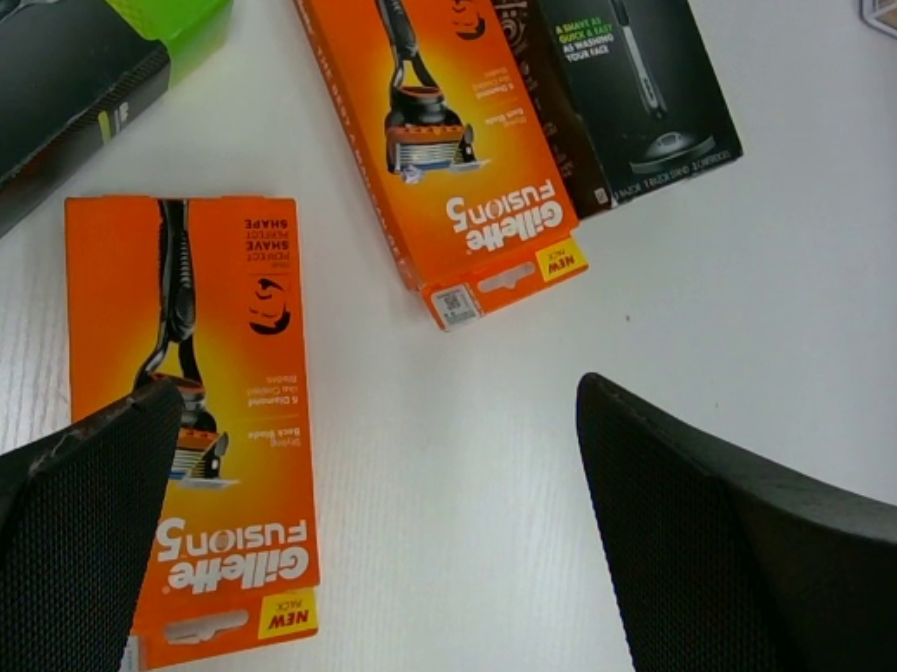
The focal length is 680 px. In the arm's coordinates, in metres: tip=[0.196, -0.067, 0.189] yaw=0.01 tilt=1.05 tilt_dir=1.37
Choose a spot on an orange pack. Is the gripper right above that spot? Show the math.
Orange pack: at (182, 286)
Where the gripper would land: (255, 394)
Gap right in the picture ≈ -0.033 m
Gap up in the picture ≈ 0.046 m
Picture right, in the arm's axes = (cos(yaw), sin(yaw)) = (cos(0.01), sin(0.01)) = (1.000, 0.010)
Picture up, in the arm's axes = (-sin(yaw), cos(yaw)) = (-0.010, 1.000)
Move = gap right * picture right + gap up * picture up = -0.033 * (1.000, 0.010) + 0.046 * (-0.010, 1.000) = (-0.033, 0.046) m
Goal = tip + move = (0.196, -0.067) + (-0.033, 0.046) = (0.163, -0.021) m
Length of the move = sqrt((-0.033)^2 + 0.046^2) = 0.057 m
Lined up (within 0.02 m)? 0.057 >= 0.02, so no
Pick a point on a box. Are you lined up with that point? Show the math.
Box: at (6, 25)
Where the gripper would land: (255, 394)
Gap right in the picture ≈ -0.102 m
Gap up in the picture ≈ 0.139 m
Picture right, in the arm's axes = (cos(yaw), sin(yaw)) = (cos(0.01), sin(0.01)) = (1.000, 0.010)
Picture up, in the arm's axes = (-sin(yaw), cos(yaw)) = (-0.010, 1.000)
Move = gap right * picture right + gap up * picture up = -0.102 * (1.000, 0.010) + 0.139 * (-0.010, 1.000) = (-0.103, 0.138) m
Goal = tip + move = (0.196, -0.067) + (-0.103, 0.138) = (0.093, 0.071) m
Length of the move = sqrt((-0.103)^2 + 0.138^2) = 0.172 m
Lined up (within 0.02 m)? 0.172 >= 0.02, so no
